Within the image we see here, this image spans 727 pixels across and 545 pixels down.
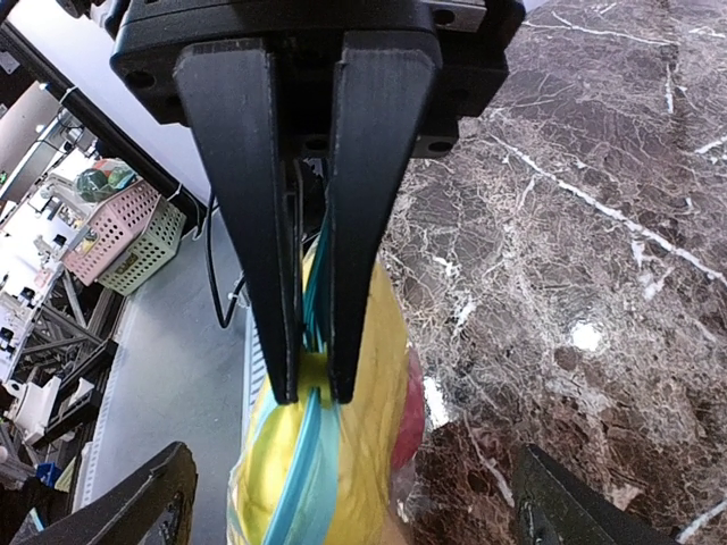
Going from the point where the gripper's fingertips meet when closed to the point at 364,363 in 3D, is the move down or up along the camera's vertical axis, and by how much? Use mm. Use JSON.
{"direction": "up", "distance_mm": 26}

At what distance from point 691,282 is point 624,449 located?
0.103 metres

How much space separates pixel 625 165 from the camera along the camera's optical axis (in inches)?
9.20

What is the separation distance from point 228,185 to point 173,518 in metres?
0.083

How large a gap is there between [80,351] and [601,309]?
3.647 meters

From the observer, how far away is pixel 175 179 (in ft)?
2.166

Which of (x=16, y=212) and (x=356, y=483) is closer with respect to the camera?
(x=356, y=483)

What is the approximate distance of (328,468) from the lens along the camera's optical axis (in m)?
0.081

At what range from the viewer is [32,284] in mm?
2754

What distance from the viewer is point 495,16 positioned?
7.6cm

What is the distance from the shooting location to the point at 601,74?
30.1cm

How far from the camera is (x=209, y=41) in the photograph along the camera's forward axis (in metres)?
0.063

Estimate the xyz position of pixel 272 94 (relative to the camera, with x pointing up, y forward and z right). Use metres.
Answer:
(0.032, 0.065, -0.015)

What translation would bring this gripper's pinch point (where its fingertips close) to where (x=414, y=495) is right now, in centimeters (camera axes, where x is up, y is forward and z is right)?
(-7.6, 10.4, 3.5)

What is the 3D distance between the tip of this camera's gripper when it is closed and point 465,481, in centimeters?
12.7

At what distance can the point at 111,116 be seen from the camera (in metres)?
0.554

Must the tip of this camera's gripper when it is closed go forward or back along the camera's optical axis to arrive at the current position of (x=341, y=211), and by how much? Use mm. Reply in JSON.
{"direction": "back", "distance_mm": 22}

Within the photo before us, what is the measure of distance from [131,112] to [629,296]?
722 millimetres

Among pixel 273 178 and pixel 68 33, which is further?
pixel 68 33

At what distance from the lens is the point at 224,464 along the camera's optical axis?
0.968ft

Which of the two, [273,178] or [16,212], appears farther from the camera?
[16,212]

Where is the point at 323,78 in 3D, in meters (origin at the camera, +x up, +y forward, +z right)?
(0.044, 0.081, -0.007)

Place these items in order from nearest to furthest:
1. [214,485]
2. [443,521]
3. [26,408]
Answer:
[443,521] < [214,485] < [26,408]

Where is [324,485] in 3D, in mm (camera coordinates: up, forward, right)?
(-48, 79, -6)

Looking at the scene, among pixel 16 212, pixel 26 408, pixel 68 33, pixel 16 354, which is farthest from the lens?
pixel 16 212

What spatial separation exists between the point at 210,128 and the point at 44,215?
4.226 m

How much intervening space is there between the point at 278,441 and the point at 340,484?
1.8 centimetres
